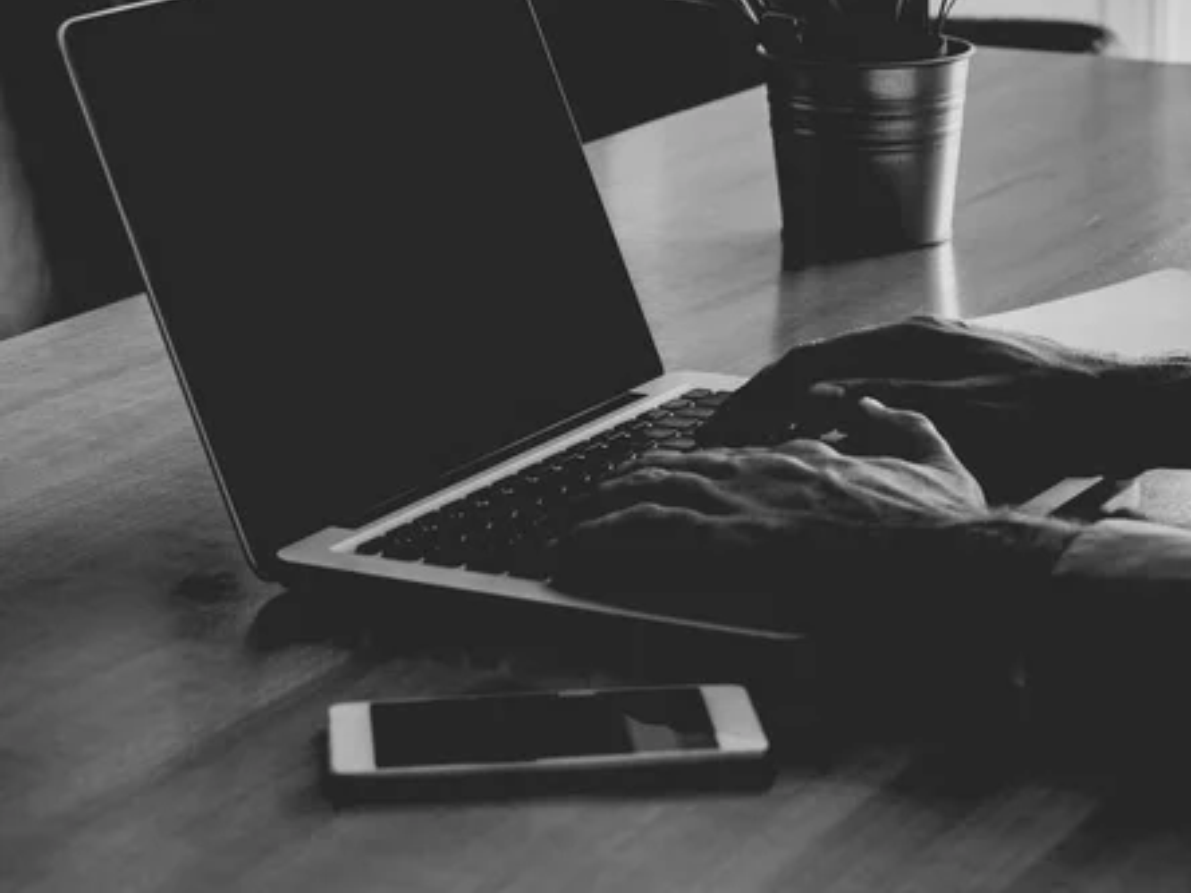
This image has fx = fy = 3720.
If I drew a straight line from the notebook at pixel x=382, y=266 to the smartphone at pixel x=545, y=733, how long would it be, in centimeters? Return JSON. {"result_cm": 27.8}
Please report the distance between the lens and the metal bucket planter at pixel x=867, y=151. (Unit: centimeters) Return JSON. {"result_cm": 171.6}
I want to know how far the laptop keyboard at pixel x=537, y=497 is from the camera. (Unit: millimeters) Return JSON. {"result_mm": 1319}
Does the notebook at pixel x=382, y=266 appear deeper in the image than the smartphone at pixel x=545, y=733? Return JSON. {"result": true}
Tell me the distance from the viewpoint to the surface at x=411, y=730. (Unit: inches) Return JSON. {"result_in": 45.8}
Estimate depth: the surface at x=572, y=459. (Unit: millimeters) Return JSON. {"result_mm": 1365}
